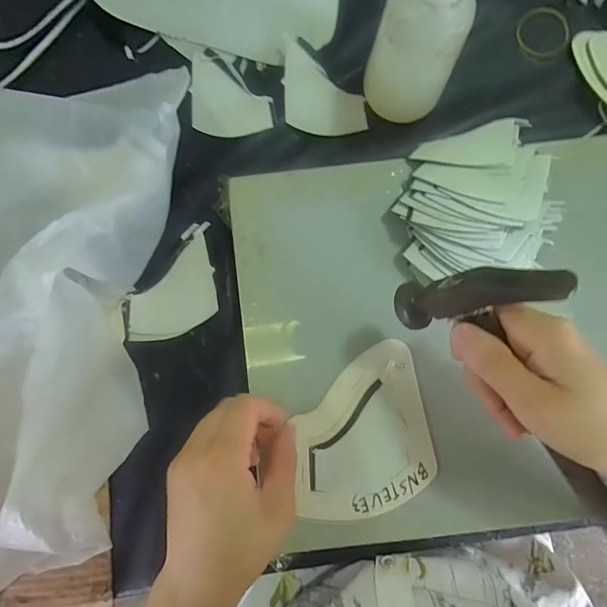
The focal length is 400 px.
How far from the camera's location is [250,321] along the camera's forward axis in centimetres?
30.4

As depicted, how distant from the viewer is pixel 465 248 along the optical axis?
28.1cm

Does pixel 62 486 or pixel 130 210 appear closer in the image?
pixel 62 486

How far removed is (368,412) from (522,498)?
13.0cm

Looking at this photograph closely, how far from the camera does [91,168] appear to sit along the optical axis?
0.28m

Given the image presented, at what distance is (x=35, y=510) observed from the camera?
0.22 meters

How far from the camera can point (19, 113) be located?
26.8cm

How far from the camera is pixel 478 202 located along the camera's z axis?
0.935ft

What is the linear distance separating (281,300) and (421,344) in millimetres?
113

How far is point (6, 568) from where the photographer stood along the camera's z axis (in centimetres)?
26.0

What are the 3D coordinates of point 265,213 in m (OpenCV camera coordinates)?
(-0.030, -0.071, 0.313)

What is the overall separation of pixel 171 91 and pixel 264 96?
0.08 m

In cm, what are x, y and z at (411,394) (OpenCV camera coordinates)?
(8.1, 6.8, 29.7)

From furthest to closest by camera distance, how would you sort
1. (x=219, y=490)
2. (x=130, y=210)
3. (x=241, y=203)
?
(x=241, y=203) > (x=130, y=210) > (x=219, y=490)

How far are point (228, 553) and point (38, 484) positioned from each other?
11.4cm

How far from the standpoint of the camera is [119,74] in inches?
13.60

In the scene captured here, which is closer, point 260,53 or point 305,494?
point 305,494

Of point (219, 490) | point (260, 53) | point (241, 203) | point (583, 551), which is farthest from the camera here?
point (583, 551)

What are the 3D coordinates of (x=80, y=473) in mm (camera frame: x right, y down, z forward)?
(-138, 106, 246)

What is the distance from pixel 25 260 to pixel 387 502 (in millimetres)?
289

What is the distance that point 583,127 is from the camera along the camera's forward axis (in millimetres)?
335

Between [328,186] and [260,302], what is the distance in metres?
0.11

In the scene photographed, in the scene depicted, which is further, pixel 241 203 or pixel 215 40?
pixel 215 40
